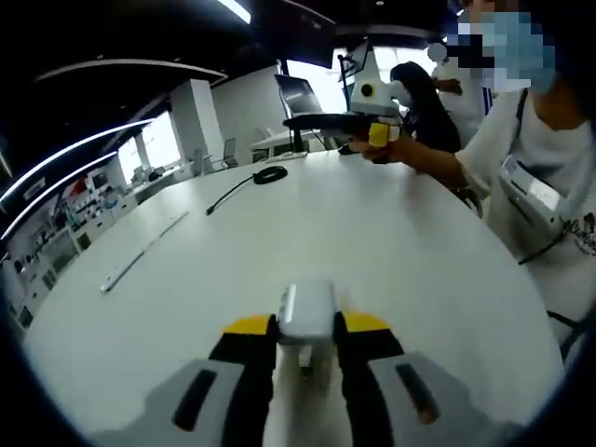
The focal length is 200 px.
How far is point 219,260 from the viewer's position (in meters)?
0.24

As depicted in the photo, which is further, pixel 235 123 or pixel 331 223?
pixel 235 123

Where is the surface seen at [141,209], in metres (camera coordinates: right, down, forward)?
(-0.704, -0.057, 0.642)

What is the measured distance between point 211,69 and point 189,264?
16.324 ft

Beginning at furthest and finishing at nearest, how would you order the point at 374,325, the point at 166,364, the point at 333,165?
the point at 333,165
the point at 166,364
the point at 374,325

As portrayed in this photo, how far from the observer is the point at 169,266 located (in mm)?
242

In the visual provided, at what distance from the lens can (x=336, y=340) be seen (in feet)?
0.30

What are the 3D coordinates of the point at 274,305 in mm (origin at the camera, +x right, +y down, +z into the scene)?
(-25, 72, 161)

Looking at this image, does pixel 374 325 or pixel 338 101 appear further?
pixel 338 101

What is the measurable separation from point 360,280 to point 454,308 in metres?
0.09

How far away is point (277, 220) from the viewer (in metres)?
0.30

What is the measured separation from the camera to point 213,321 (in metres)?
0.15

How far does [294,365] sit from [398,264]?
0.13 m

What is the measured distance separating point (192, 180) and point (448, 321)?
1067 mm

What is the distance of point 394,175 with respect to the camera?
0.38m

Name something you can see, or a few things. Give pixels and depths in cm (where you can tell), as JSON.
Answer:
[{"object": "thin white strip", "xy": [144, 251], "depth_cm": 30.0}, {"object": "black Type-C cable", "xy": [260, 179]}, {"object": "white charger adapter", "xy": [307, 315], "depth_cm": 9.9}, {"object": "white table", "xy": [391, 242], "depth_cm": 20.2}]

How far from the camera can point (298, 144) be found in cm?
95.9

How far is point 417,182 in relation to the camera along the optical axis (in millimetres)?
326
